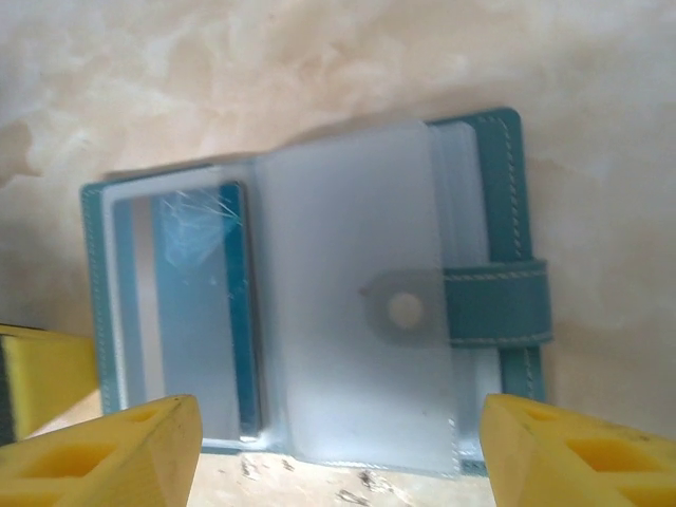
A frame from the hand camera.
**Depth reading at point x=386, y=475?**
13.4cm

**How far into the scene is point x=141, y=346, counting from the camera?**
15.3cm

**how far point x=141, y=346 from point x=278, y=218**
7.5cm

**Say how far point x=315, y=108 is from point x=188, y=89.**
5.3cm

